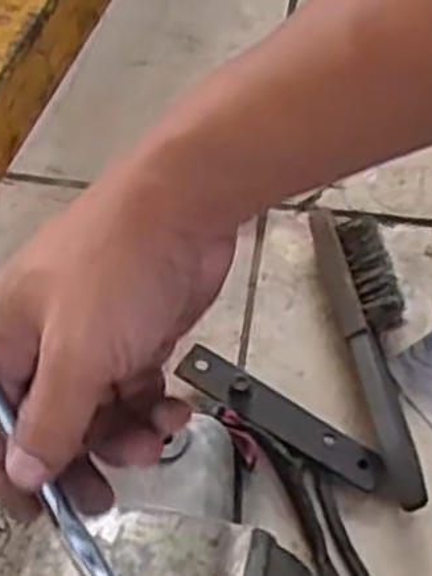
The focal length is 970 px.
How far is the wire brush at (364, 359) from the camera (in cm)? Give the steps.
Edges: (326, 209), (407, 510)
Real size parallel to the image plane ≈ 22.5 cm
Size in pixels = √((407 - 326)² + (510 - 209)²) = 312 px
Depth = focal length · real size / size in pixels = 970 · 22.5 / 312 = 70.0 cm
